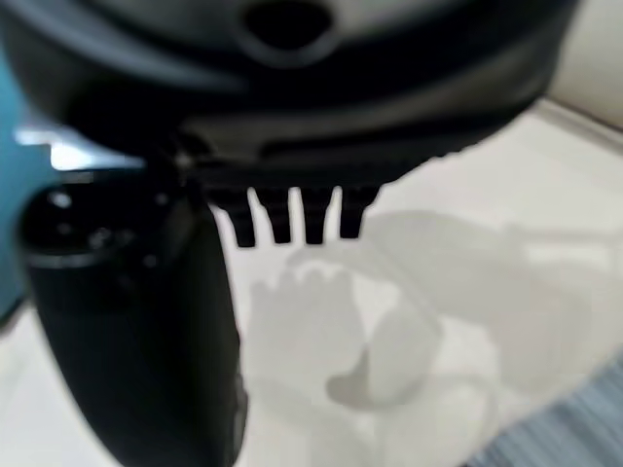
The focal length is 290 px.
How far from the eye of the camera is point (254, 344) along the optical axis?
23.7 centimetres

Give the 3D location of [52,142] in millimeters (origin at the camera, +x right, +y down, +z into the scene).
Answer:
(-54, -21, 61)

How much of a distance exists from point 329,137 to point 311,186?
1.9 cm

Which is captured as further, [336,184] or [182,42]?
[336,184]

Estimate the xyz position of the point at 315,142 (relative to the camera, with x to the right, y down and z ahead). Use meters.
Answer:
(0.001, -0.022, 0.064)

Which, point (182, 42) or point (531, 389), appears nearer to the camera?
point (182, 42)

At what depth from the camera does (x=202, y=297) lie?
77mm

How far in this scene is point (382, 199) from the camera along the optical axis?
0.25 meters

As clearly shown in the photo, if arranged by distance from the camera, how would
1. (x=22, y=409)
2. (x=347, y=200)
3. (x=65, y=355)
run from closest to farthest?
(x=65, y=355) < (x=347, y=200) < (x=22, y=409)

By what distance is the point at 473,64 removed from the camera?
5.3cm

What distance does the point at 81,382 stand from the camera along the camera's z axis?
0.248 ft

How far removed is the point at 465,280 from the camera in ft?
0.67

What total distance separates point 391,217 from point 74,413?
1.104 ft

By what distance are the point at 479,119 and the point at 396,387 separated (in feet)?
0.59

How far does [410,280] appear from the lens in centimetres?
21.5

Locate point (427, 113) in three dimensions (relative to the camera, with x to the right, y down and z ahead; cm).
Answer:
(2.4, -2.7, 6.1)

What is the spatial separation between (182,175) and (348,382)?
0.608 feet

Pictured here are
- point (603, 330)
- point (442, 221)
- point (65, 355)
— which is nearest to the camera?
point (65, 355)

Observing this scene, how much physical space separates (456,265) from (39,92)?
8.73 inches

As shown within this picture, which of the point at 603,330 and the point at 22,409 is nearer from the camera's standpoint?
the point at 603,330

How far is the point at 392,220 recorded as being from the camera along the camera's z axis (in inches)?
9.34

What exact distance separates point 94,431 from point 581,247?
0.861 feet

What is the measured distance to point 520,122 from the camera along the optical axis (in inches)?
8.97
